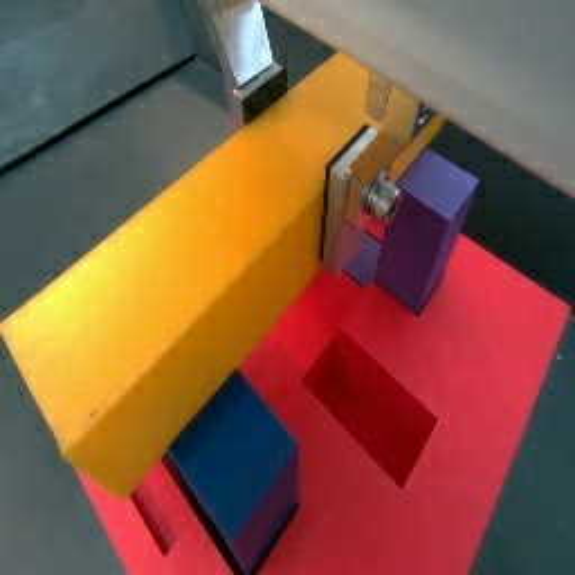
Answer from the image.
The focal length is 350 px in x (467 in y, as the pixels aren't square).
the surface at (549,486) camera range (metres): 0.206
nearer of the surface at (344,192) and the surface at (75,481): surface at (344,192)
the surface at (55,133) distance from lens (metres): 0.379
